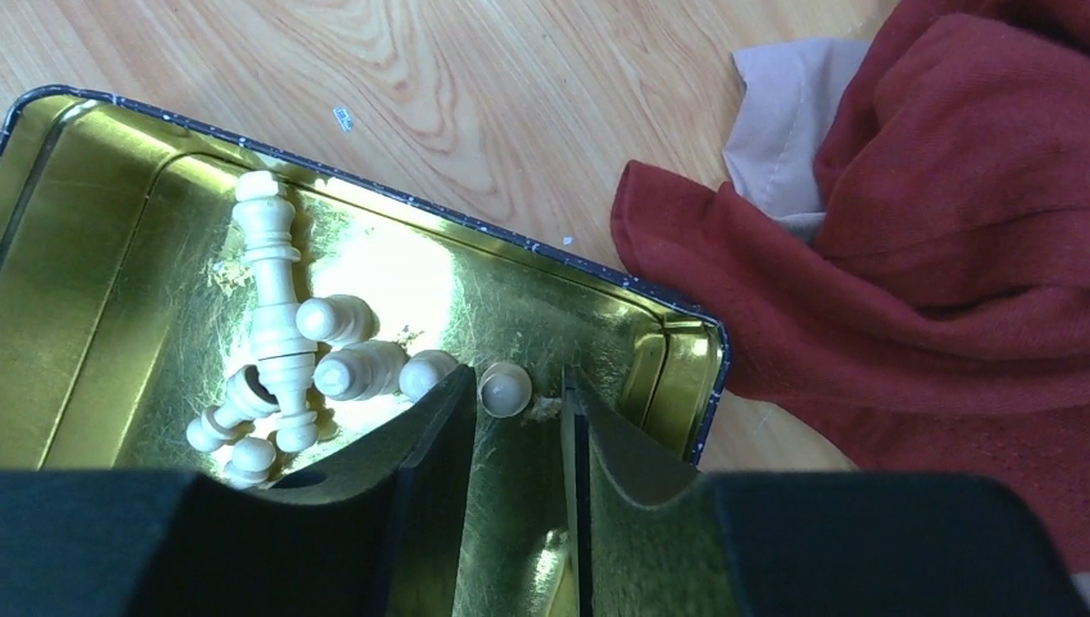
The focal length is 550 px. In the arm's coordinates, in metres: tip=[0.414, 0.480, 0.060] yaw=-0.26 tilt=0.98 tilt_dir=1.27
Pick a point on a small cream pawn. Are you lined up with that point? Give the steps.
Small cream pawn: at (504, 386)
Spot straight below the gripper: (517, 377)
Offset right in the picture ≈ -0.004 m
Offset up in the picture ≈ -0.002 m
Picture right, in the arm's axes = (cos(yaw), sin(yaw)) = (cos(-0.26), sin(-0.26)) = (0.966, -0.257)
Picture up, in the arm's axes = (-sin(yaw), cos(yaw)) = (0.257, 0.966)
Move = offset right · picture right + offset up · picture up = -0.004 · (0.966, -0.257) + (-0.002) · (0.257, 0.966) = (-0.004, -0.001) m
New position = tip + move = (0.414, 0.480) + (-0.004, -0.001) = (0.410, 0.479) m
Length of the move = √((-0.004)² + (-0.001)²) = 0.004 m
Lined up (within 0.02 m)? 0.004 < 0.02, so yes
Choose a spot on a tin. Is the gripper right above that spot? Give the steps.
Tin: at (77, 232)
Spot straight below the gripper: (517, 377)
Offset right in the picture ≈ -0.116 m
Offset up in the picture ≈ 0.038 m
Picture right, in the arm's axes = (cos(yaw), sin(yaw)) = (cos(-0.26), sin(-0.26)) = (0.966, -0.257)
Picture up, in the arm's axes = (-sin(yaw), cos(yaw)) = (0.257, 0.966)
Move = offset right · picture right + offset up · picture up = -0.116 · (0.966, -0.257) + 0.038 · (0.257, 0.966) = (-0.102, 0.067) m
New position = tip + move = (0.414, 0.480) + (-0.102, 0.067) = (0.312, 0.547) m
Length of the move = √((-0.102)² + 0.067²) = 0.122 m
Lined up (within 0.02 m)? 0.122 ≥ 0.02, so no
